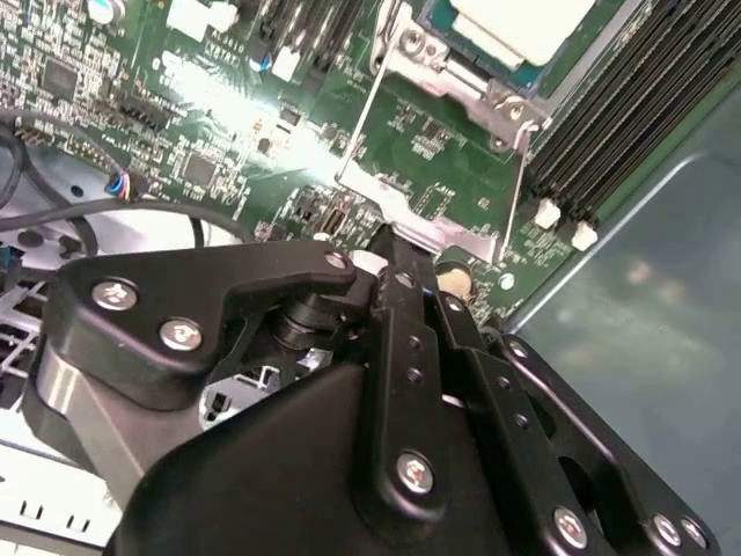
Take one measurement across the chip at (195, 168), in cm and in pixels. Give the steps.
Actual size ≈ 1.2 cm
Opposite edges: (186, 164), (212, 177)
Apparent size = √((212 - 186)² + (177 - 164)²) = 29 px
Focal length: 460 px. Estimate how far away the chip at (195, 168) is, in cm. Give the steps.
Distance = focal length · actual size / apparent size = 460 · 1.2 / 29 = 19.0 cm
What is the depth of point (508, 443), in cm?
7.7
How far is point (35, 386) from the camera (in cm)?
7.3
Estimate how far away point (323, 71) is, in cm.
15.6
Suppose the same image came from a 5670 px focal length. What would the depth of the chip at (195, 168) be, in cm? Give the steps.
Distance = focal length · actual size / apparent size = 5670 · 1.2 / 29 = 234.6 cm
